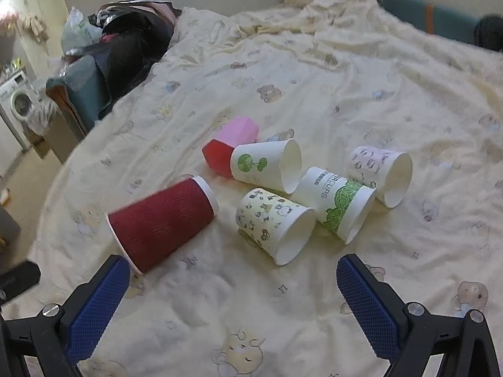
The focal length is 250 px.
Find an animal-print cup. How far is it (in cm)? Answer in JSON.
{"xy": [275, 224], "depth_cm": 24.1}
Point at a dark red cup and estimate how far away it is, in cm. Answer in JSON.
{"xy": [163, 222], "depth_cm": 27.4}
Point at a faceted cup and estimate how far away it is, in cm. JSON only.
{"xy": [231, 144], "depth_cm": 35.2}
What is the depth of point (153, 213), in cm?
27.4
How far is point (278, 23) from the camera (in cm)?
96.1
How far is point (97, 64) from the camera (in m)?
0.601
